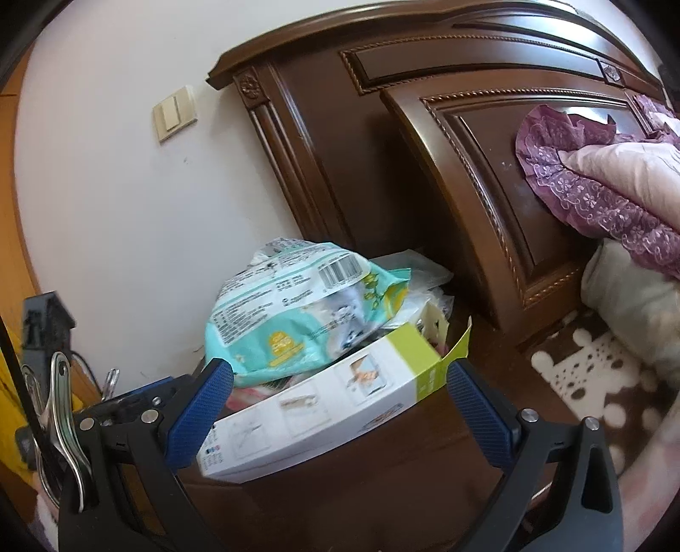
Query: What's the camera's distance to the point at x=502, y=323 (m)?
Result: Somewhere near 0.232 m.
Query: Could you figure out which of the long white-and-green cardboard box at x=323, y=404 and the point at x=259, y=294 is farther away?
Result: I think the point at x=259, y=294.
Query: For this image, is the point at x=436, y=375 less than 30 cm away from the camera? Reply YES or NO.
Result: YES
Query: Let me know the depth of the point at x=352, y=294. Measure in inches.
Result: Around 9.2 in.
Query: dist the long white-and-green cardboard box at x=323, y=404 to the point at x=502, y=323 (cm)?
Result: It's about 19.9 cm.
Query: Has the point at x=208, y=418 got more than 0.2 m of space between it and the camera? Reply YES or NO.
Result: NO
